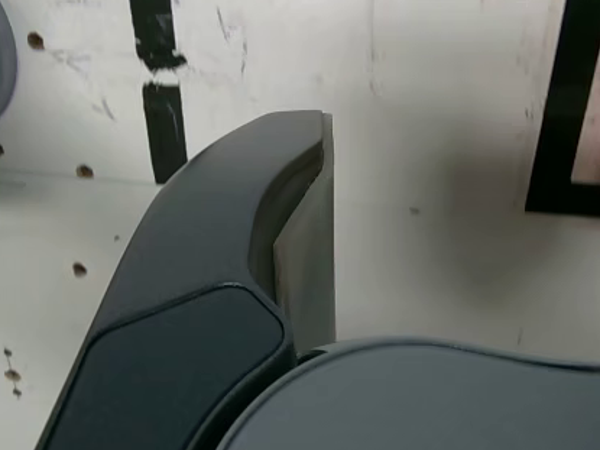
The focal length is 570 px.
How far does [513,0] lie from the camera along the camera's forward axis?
22.4 cm

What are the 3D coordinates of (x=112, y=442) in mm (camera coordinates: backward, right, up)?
(-63, -20, -24)

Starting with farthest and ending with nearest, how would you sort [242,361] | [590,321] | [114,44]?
[590,321] → [114,44] → [242,361]

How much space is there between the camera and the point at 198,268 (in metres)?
0.080

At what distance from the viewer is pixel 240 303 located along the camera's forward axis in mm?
75

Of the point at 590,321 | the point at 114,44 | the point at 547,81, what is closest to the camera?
the point at 547,81

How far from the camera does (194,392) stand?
0.218 feet

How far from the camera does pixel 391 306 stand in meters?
0.312

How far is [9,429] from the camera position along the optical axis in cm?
42.8

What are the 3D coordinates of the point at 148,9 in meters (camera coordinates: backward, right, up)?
(-0.254, -0.070, 0.099)

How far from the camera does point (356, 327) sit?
0.323 metres

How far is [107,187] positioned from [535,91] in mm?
221

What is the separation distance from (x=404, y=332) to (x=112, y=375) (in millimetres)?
266

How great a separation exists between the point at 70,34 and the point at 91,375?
0.789ft

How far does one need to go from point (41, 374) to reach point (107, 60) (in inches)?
9.16

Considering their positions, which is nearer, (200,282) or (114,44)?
(200,282)

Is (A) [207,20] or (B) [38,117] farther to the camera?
(B) [38,117]

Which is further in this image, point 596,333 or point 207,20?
point 596,333

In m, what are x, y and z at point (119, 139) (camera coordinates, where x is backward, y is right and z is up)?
(-0.291, -0.093, 0.044)

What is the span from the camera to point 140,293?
0.079 metres

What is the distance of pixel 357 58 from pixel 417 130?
0.043m

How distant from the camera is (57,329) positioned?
0.367 metres

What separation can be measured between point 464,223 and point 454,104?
62 mm
